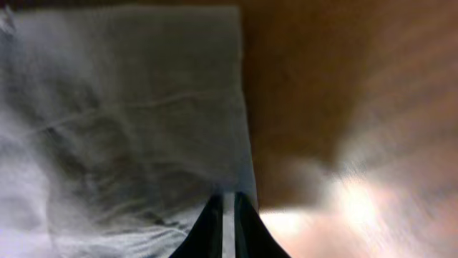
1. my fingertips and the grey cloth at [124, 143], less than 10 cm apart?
yes
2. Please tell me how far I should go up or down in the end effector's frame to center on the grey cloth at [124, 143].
2.6 cm up
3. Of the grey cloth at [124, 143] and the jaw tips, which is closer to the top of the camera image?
the grey cloth at [124, 143]
